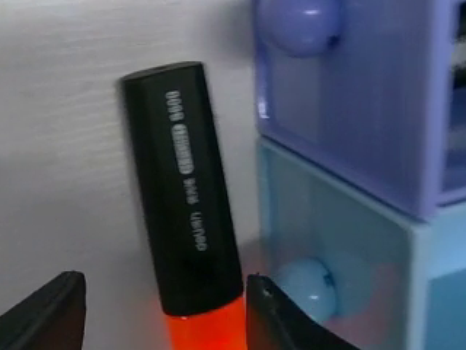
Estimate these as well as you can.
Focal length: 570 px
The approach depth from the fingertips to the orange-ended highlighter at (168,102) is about 0.039 meters.
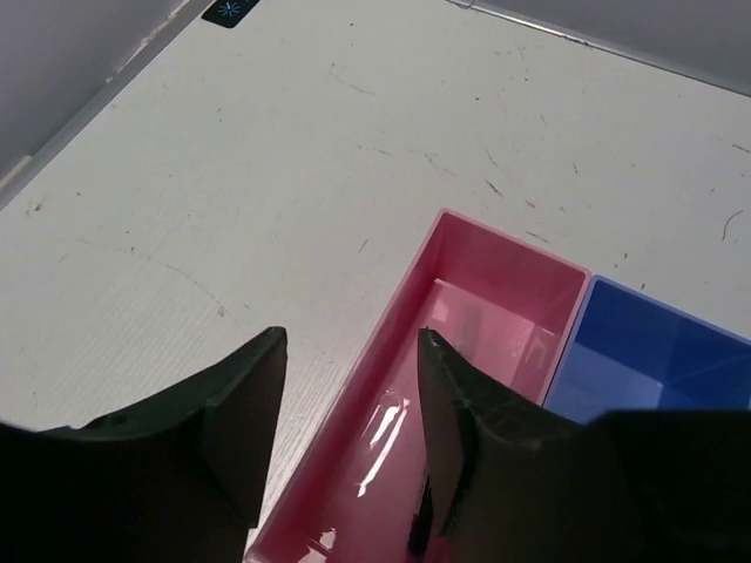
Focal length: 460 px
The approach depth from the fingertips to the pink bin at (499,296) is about 0.080 meters.
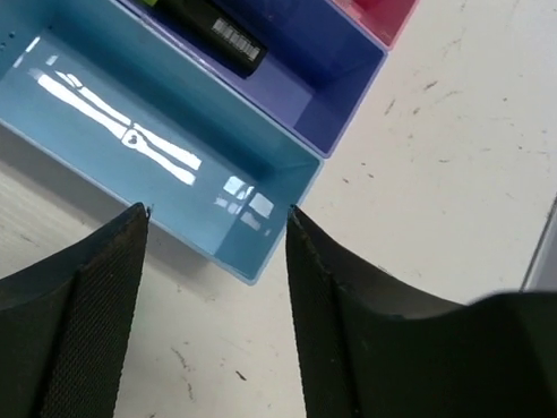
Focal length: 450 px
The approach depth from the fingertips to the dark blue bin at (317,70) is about 0.153 meters.
